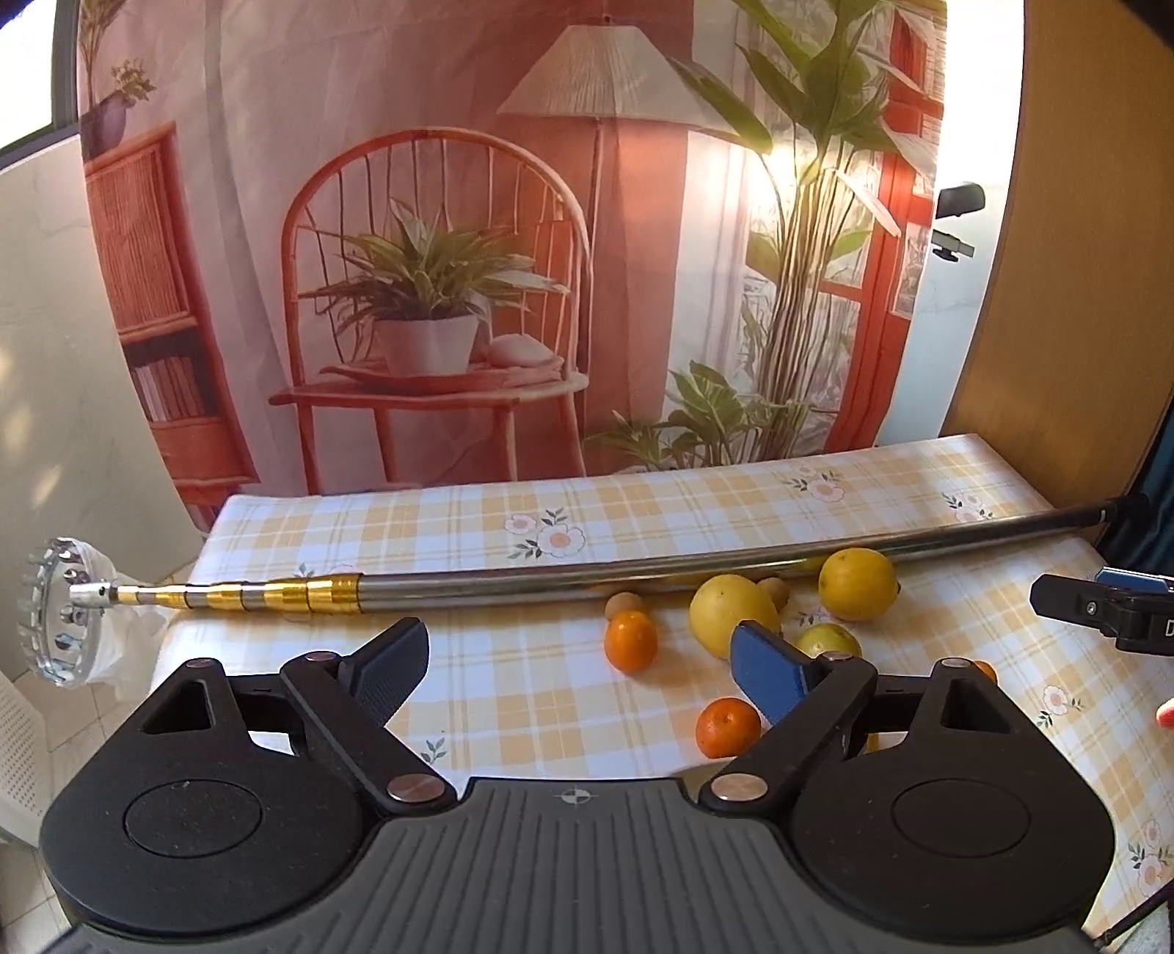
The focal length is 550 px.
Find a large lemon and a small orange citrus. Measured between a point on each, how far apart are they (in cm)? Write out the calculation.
Large lemon: pixel (723, 601), depth ≈ 33.5 cm
Small orange citrus: pixel (629, 641), depth ≈ 33.6 cm
Difference across the image ≈ 6.4 cm
Depth difference = 33.6 − 33.5 = 0.1 cm
Distance = √(difference across the image² + depth difference²) = √(6.4² + 0.1²) = 6.4 cm
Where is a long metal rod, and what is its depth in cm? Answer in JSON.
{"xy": [654, 574], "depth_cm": 38.7}
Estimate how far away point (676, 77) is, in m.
0.501
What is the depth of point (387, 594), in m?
0.370
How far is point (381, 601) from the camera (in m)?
0.369
